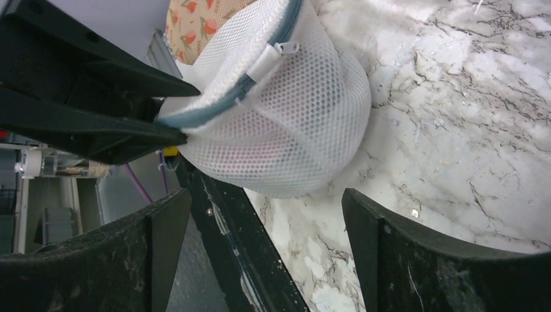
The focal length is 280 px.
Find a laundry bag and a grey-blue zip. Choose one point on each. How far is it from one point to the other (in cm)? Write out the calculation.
Laundry bag: at (272, 123), depth ≈ 20.7 cm
Grey-blue zip: at (193, 118), depth ≈ 19.6 cm
Offset in the image plane ≈ 5.5 cm
Depth offset = 20.7 - 19.6 = 1.1 cm
Distance = √(offset in the image plane² + depth offset²) = √(5.5² + 1.1²) = 5.6 cm
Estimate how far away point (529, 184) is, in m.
0.177
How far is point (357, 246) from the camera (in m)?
0.120
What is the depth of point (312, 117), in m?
0.207
